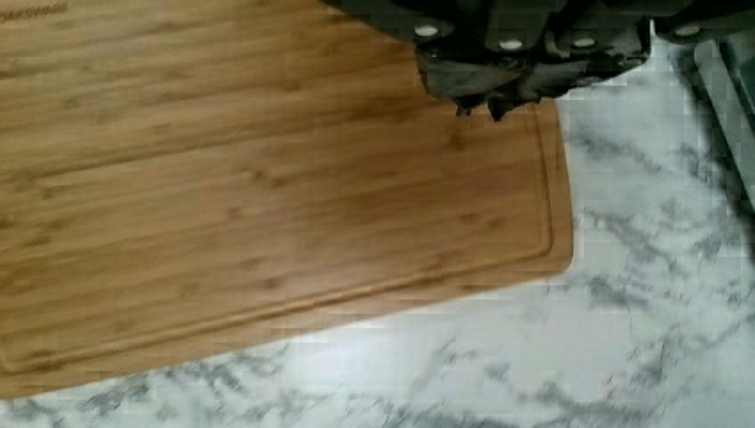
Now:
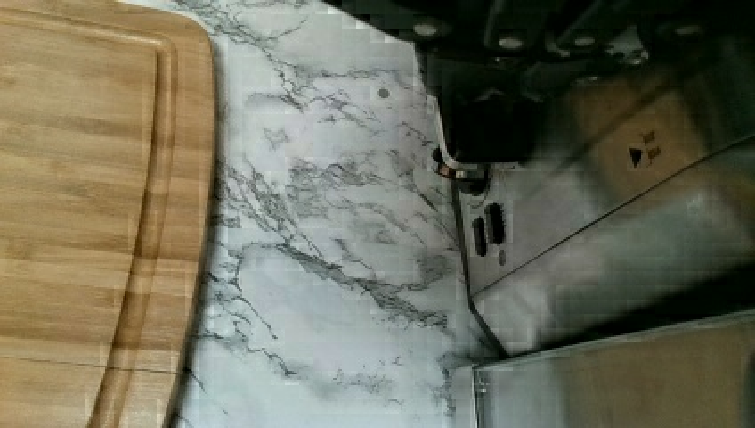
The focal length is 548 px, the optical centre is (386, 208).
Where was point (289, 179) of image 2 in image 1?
out of view
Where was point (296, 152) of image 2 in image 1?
out of view
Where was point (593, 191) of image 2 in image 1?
out of view
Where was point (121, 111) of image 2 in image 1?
out of view
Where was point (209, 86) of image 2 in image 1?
out of view
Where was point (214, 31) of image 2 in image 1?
out of view
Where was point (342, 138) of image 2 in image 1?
out of view
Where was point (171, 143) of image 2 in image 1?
out of view
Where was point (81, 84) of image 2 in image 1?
out of view
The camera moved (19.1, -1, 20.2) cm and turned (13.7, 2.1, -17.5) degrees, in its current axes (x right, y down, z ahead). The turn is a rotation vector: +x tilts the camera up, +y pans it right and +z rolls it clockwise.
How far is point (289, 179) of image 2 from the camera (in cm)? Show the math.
Match in image 1: out of view, so can't triangulate
Depth ≈ 26.8 cm
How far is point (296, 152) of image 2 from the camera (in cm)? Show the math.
Match in image 1: out of view, so can't triangulate
Depth ≈ 27.4 cm
